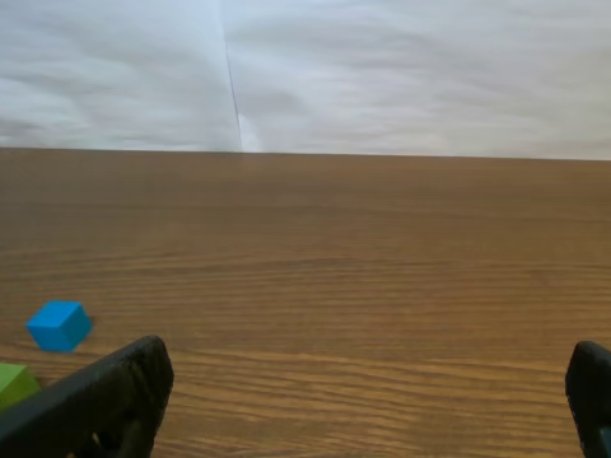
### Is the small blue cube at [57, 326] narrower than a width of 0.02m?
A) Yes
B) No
B) No

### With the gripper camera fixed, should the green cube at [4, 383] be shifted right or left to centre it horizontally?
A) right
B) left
A) right

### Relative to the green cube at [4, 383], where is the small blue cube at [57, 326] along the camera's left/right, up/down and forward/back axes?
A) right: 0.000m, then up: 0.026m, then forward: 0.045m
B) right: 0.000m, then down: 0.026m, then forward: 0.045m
A) right: 0.000m, then up: 0.026m, then forward: 0.045m

